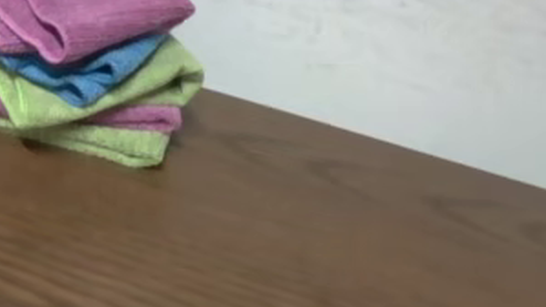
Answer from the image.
Pixel x=114, y=42 lies at roughly 16.5 inches from the camera.
From where the picture was taken, pixel x=358, y=125 is about 26.5 inches away.
Pixel x=167, y=10 and pixel x=114, y=42 sit about 2.2 inches from each other.
From the lens, pixel x=159, y=165 is about 18.4 inches away.
In this image, the depth of pixel x=13, y=207 is roughly 14.6 inches.
The depth of pixel x=167, y=10 is 17.9 inches.
From the look of it, pixel x=199, y=101 is 23.3 inches from the camera.
Along the camera's viewing axis, pixel x=114, y=194 is 16.4 inches out.
